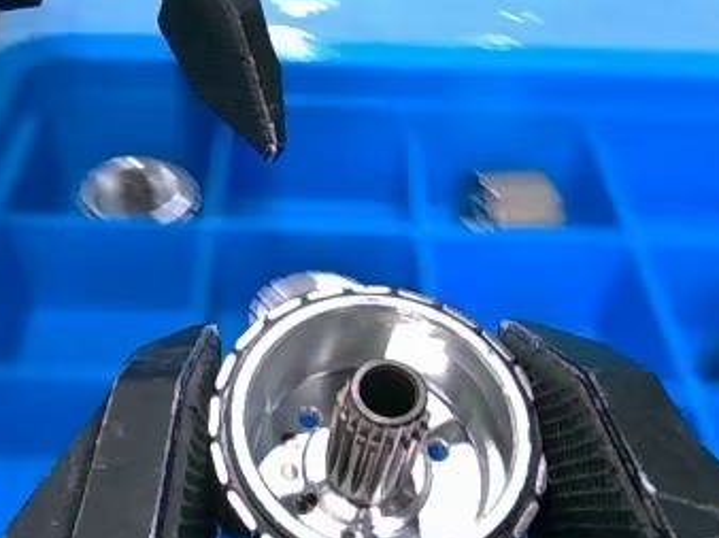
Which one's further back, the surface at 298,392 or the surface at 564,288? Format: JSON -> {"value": "surface at 564,288"}
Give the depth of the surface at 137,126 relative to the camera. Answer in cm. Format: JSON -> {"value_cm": 23.4}
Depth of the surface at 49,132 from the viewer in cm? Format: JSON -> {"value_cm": 23.1}
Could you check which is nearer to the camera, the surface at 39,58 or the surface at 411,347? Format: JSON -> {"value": "surface at 411,347"}
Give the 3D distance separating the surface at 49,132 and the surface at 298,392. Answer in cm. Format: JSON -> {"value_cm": 16.9}
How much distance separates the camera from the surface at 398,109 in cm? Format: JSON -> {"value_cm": 23.6}
